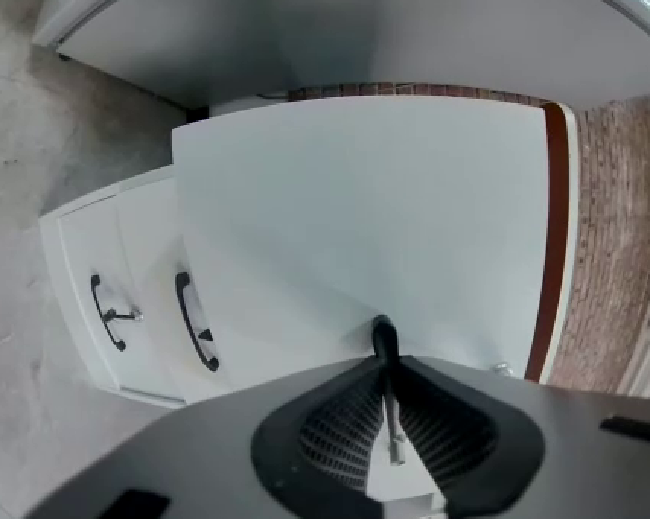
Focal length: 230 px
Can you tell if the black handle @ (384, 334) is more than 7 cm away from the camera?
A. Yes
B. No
A
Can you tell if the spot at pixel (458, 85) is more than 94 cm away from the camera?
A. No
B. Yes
A
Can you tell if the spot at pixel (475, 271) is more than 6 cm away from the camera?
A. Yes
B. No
A
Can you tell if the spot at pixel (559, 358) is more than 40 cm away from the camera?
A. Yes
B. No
A
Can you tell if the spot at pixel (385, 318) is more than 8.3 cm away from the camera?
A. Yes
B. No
A
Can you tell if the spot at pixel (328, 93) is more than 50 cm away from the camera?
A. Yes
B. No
A
